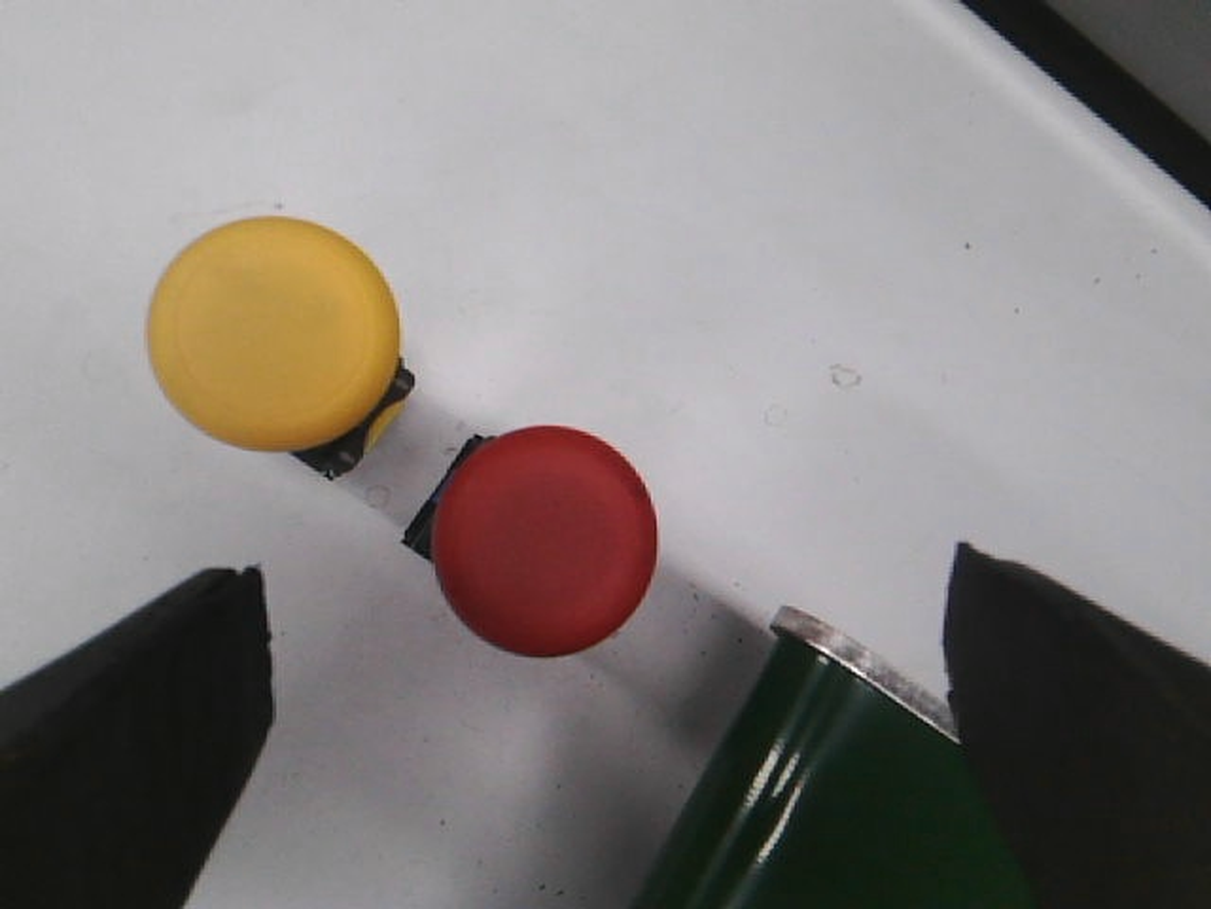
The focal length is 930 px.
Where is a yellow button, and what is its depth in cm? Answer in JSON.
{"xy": [275, 320], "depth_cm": 15.0}
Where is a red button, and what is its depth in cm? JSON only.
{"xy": [544, 525], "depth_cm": 15.6}
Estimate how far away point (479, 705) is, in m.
0.221
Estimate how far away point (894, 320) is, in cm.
26.0
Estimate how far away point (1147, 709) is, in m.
0.072
